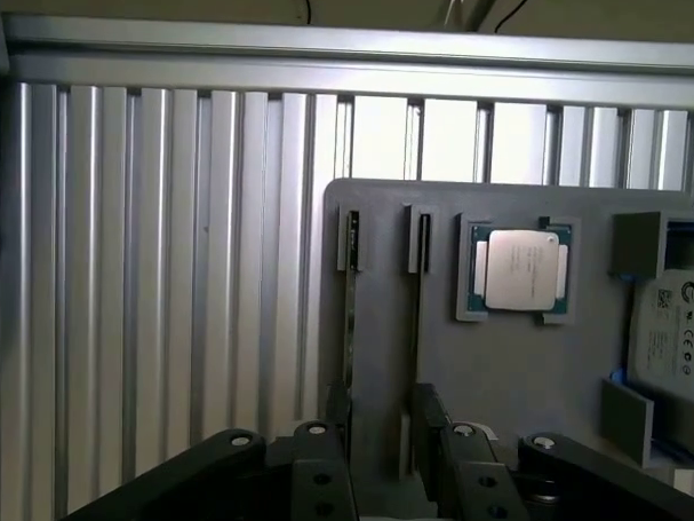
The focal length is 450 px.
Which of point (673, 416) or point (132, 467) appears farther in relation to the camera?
point (132, 467)

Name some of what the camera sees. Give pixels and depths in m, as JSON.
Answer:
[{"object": "processor", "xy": [518, 270], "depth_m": 0.237}, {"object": "hard drive", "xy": [676, 332], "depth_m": 0.213}, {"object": "grey holder plate", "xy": [504, 366], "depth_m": 0.252}, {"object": "ram", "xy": [350, 320], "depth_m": 0.243}]

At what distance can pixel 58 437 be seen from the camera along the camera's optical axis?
0.261m

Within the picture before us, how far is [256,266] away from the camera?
25.9 cm

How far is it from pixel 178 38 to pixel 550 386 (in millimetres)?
287

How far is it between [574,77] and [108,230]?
28.2cm

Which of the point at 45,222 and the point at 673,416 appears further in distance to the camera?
the point at 45,222

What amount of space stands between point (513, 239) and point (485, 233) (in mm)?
15

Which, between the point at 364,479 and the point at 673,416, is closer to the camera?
the point at 673,416

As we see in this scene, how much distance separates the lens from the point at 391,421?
0.253 meters

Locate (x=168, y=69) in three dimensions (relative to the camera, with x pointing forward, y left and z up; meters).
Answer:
(0.255, 0.101, 0.109)

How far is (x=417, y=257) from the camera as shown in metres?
0.231

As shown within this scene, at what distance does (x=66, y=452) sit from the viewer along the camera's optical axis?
26.1 cm

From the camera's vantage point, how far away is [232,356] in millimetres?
260

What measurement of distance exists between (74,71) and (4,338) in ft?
0.525

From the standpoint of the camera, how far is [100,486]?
0.850 ft

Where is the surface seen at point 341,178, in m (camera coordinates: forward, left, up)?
(0.251, 0.003, 0.046)

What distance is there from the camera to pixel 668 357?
217mm
